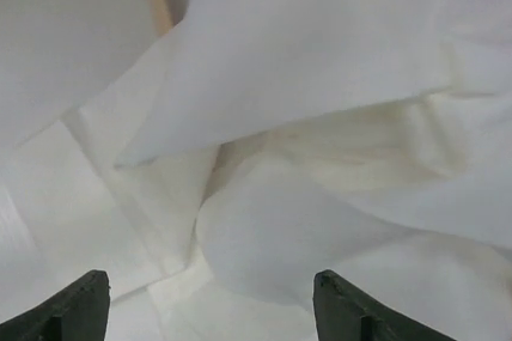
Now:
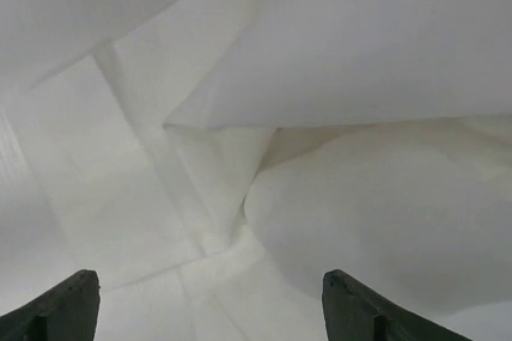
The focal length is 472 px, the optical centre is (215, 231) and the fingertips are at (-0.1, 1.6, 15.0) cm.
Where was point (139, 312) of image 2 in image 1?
[117, 331]
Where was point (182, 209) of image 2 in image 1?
[144, 237]
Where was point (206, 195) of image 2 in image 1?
[162, 224]
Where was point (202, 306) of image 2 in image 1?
[170, 322]
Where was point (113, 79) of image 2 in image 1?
[79, 136]
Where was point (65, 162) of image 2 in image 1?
[47, 207]
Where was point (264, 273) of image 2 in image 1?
[218, 287]
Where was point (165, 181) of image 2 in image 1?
[127, 214]
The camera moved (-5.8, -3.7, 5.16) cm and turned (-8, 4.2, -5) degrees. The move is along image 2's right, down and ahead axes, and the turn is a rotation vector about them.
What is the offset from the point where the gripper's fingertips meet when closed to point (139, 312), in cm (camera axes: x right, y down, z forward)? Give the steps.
Same point in image 1: (117, 331)
Lens distortion: small
With the camera's turn undone = (117, 331) rotated by (8, -4.2, 5) degrees = (77, 255)
Shift in x = 77 - 139 = -62 px
Pixels from centre = 77 - 215 = -138 px
Depth = (focal length · move right - pixels from centre · move ahead) / shift = (472 · (-5.8) - (-138) · 5.16) / (-62) = (-2737.6 - (-712.08)) / (-62) = -2025.52 / (-62) = 32.7 cm
Right of the camera = (x - centre x) · depth / focal length = (139 - 215) · 32.7 / 472 = -5.3 cm
Down from the camera = (y - centre y) · depth / focal length = (312 - 231) · 32.7 / 472 = 5.6 cm
From the fingertips = (right, down, depth) - fingertips = (-5.3, 5.6, 32.7) - (-0.1, 1.6, 15.0) = (-5.2, 4.0, 17.7) cm
Would closing now pinch that exact spot? no
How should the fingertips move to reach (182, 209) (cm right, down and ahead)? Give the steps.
Same point in image 1: (144, 237)
Lens distortion: small
With the camera's turn undone = (144, 237) rotated by (8, -4.2, 5) degrees = (110, 163)
Shift in x = 110 - 182 = -72 px
Pixels from centre = 110 - 215 = -105 px
Depth = (focal length · move right - pixels from centre · move ahead) / shift = (472 · (-5.8) - (-105) · 5.16) / (-72) = (-2737.6 - (-541.8)) / (-72) = -2195.8 / (-72) = 30.5 cm
Right of the camera = (x - centre x) · depth / focal length = (182 - 215) · 30.5 / 472 = -2.1 cm
Down from the camera = (y - centre y) · depth / focal length = (209 - 231) · 30.5 / 472 = -1.4 cm
From the fingertips = (right, down, depth) - fingertips = (-2.1, -1.4, 30.5) - (-0.1, 1.6, 15.0) = (-2.0, -3.0, 15.5) cm
Would closing now pinch that exact spot? no
